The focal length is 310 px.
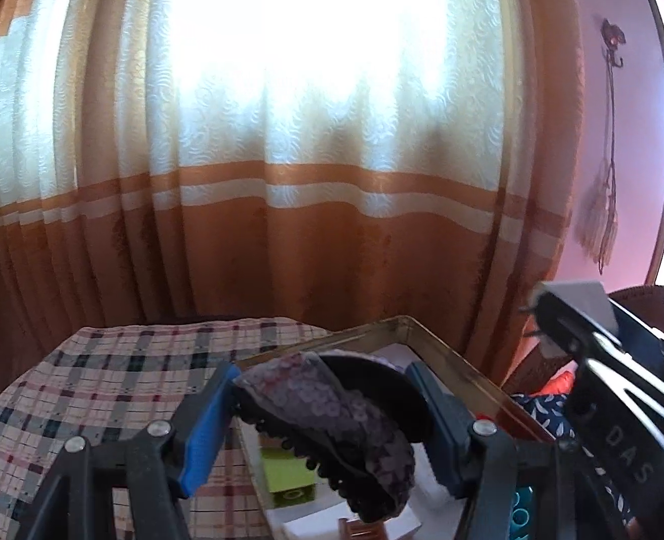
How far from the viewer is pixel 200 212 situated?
0.476 metres

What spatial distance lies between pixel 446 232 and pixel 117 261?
2.065 ft

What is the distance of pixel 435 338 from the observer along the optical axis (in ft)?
0.943

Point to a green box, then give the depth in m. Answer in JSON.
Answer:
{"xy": [287, 474], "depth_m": 0.171}

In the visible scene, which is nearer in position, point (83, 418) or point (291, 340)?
point (83, 418)

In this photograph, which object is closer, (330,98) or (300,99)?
(300,99)

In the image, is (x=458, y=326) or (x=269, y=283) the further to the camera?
(x=269, y=283)

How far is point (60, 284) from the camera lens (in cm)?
59.0

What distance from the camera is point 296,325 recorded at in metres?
0.396

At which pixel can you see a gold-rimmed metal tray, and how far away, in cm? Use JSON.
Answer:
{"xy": [461, 372], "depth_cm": 25.9}

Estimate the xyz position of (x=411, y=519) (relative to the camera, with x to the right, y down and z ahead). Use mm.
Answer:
(52, 155, 143)

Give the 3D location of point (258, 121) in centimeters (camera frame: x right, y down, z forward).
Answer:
(-12.1, -25.1, 46.9)

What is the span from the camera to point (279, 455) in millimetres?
184

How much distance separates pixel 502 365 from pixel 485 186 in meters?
0.298

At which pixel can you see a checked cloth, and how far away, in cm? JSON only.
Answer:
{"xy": [102, 397], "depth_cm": 25.0}

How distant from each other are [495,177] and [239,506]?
49.0cm

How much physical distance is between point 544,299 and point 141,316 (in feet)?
2.353

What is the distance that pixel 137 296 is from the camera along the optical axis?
57.8cm

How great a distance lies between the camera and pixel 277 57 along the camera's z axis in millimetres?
371

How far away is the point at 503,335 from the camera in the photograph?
44.9 centimetres
